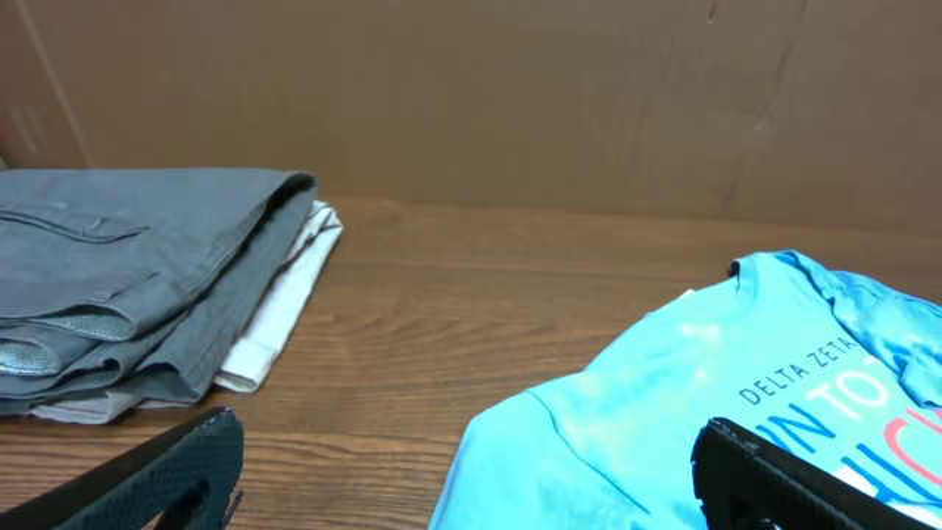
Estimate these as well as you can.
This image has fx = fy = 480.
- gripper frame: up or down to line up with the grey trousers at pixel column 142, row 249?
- Down
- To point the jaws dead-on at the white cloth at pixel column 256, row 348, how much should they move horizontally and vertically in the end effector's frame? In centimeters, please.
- Left 15.3 centimeters; down 12.8 centimeters
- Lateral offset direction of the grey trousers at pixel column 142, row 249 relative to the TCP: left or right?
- Left
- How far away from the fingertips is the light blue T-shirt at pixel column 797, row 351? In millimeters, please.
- 415 millimeters
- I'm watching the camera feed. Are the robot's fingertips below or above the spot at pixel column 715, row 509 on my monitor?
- Above
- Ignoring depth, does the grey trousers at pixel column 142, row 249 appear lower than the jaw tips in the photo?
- No
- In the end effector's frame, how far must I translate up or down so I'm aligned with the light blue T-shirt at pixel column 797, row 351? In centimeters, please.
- Down 16.9 centimeters
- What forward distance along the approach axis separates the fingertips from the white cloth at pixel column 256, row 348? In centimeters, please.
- 20.6 centimeters
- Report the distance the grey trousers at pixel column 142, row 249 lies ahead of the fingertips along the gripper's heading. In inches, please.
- 9.1 inches
